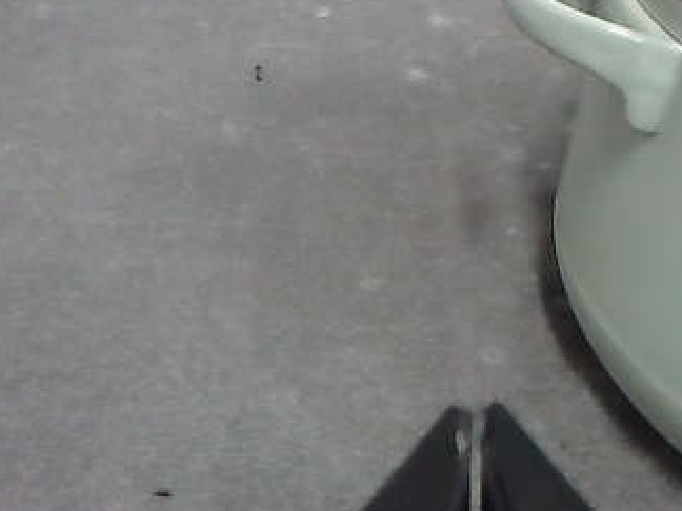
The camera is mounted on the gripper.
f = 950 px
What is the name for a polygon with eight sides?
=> An octagon
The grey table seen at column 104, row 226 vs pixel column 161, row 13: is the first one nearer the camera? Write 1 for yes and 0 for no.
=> 1
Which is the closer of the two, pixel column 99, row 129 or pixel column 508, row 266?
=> pixel column 508, row 266
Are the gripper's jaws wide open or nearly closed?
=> The jaws are nearly closed.
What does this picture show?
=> A pale green pot-like container with a handle sits at the right of a speckled grey surface, with part of a black gripper at the bottom.
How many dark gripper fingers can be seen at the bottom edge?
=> There are two dark gripper fingers.
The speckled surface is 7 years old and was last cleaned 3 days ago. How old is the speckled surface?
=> 7 years
